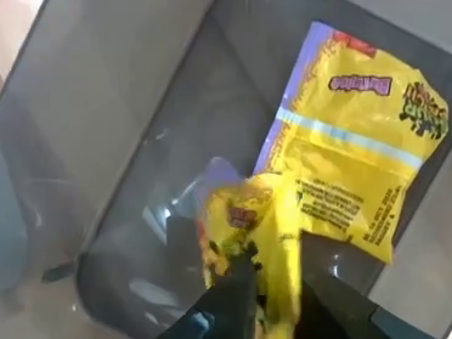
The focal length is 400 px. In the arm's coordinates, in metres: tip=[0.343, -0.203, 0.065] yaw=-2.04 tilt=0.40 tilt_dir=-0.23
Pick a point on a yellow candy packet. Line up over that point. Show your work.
Yellow candy packet: at (361, 123)
Spot straight below the gripper: (281, 278)
Gap right in the image ≈ 0.031 m
Gap up in the image ≈ 0.052 m
Image right, in the arm's axes = (cos(yaw), sin(yaw)) = (cos(-2.04), sin(-2.04)) = (-0.452, -0.892)
Image up, in the arm's axes = (-sin(yaw), cos(yaw)) = (0.892, -0.452)
Move = gap right × image right + gap up × image up = 0.031 × (-0.452, -0.892) + 0.052 × (0.892, -0.452) = (0.032, -0.051) m
Goal = tip + move = (0.343, -0.203) + (0.032, -0.051) = (0.375, -0.254) m
Distance to move = √(0.032² + (-0.051)²) = 0.060 m
Lined up before moving (within 0.02 m)? 0.060 ≥ 0.02, so no
